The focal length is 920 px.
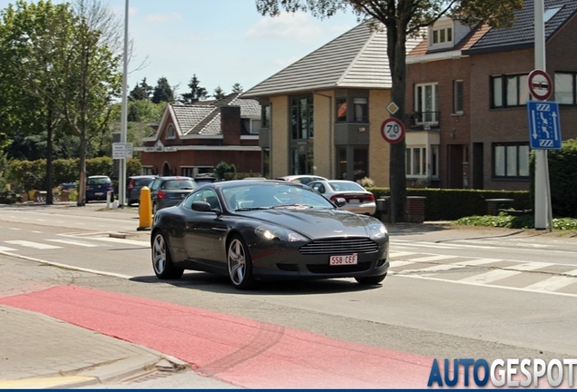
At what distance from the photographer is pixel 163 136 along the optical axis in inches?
3019

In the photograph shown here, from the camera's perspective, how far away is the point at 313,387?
6.52m

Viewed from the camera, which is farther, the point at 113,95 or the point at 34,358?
the point at 113,95

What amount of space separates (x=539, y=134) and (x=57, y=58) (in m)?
40.3

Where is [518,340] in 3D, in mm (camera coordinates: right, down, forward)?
(2071, 1303, 8289)

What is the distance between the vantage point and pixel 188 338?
8430mm

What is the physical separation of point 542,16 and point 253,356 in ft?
59.1

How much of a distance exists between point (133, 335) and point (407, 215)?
2238 centimetres

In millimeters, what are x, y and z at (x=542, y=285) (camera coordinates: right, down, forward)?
(3370, 1183, 12188)

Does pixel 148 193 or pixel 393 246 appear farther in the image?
pixel 148 193

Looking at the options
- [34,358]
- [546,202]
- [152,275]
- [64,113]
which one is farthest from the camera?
[64,113]

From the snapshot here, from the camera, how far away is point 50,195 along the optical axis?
62.9 metres

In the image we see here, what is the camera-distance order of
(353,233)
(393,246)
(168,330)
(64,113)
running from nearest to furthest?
(168,330) < (353,233) < (393,246) < (64,113)

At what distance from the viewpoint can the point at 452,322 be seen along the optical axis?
369 inches

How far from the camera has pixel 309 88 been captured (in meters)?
52.5

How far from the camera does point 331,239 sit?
38.0 ft

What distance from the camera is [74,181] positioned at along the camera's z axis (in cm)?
7456

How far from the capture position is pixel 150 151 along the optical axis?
7619 centimetres

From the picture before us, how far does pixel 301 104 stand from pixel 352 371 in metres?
48.5

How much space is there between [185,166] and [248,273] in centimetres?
6064

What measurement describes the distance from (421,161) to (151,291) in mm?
35557

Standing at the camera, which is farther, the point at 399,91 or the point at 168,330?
the point at 399,91

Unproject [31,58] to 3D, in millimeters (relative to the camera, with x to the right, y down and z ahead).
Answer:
(-16209, -8662, 58000)
